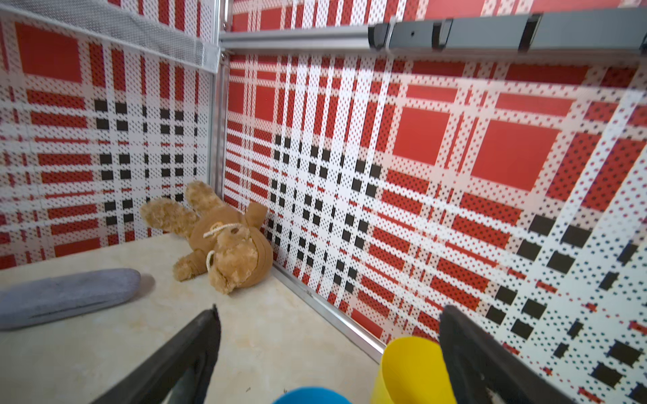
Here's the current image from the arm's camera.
Question: is the grey oblong case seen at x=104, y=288 left of the jaws
[A] Yes [B] No
Answer: [A] Yes

Question: Distance the end effector must still advance to draw even with the grey oblong case?
[A] 52.9 cm [B] 37.8 cm [C] 27.0 cm [D] 19.3 cm
Answer: [D] 19.3 cm

